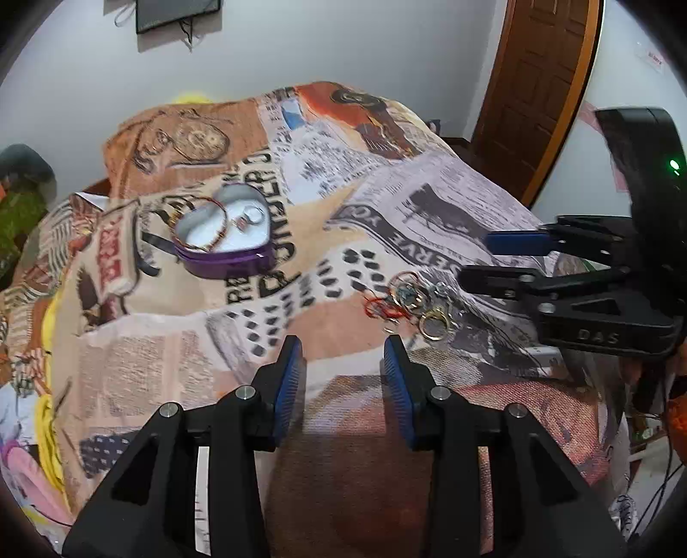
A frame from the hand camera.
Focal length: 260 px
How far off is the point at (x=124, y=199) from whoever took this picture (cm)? 34 centimeters.
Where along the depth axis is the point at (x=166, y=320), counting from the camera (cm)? 18 centimeters.
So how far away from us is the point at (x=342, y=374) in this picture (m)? 0.13 meters.
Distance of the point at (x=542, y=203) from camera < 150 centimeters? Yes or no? Yes.
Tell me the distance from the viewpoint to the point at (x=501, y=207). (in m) 0.31 meters.
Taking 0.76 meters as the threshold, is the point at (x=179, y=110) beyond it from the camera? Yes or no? No.
